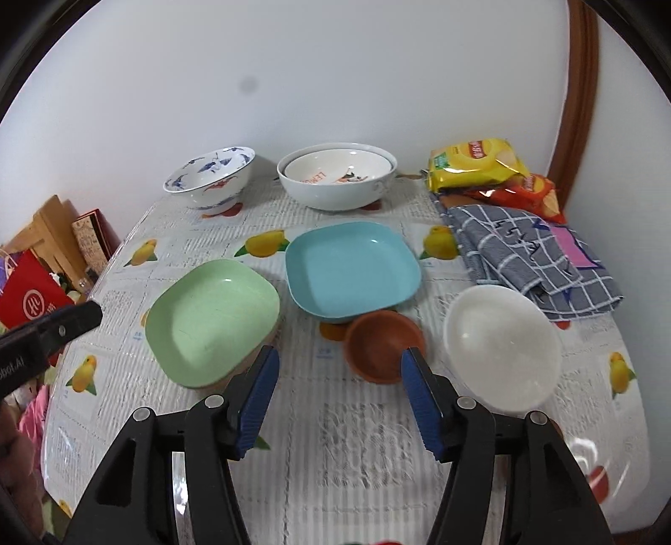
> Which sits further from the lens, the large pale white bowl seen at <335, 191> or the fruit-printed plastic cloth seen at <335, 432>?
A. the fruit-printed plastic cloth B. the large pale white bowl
B.
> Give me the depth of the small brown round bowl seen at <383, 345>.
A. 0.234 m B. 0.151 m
A.
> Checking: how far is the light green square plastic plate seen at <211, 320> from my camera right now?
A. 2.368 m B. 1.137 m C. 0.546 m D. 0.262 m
D.
